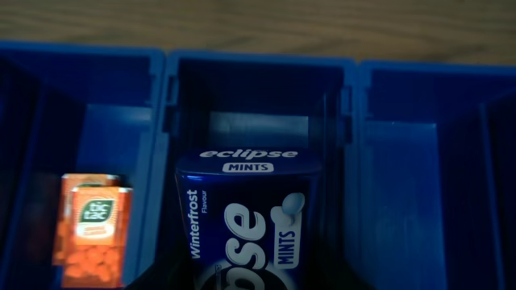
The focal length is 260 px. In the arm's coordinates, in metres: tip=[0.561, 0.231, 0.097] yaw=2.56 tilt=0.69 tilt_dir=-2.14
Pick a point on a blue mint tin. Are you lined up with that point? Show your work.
Blue mint tin: pixel (245, 217)
Where the gripper would land if lowered straight down: (257, 228)
Offset right in the picture ≈ -0.003 m
Offset up in the picture ≈ 0.006 m
Picture right, in the arm's axes = (cos(yaw), sin(yaw)) = (cos(2.56), sin(2.56)) = (-0.836, 0.549)
Picture up, in the arm's axes = (-sin(yaw), cos(yaw)) = (-0.549, -0.836)
Move = offset right × picture right + offset up × picture up = -0.003 × (-0.836, 0.549) + 0.006 × (-0.549, -0.836) = (-0.001, -0.007) m
Target = tip + move = (0.561, 0.231) + (-0.001, -0.007) = (0.560, 0.224) m
Length of the move = √((-0.001)² + (-0.007)²) = 0.007 m
Lined up (within 0.02 m)? 0.007 < 0.02, so yes
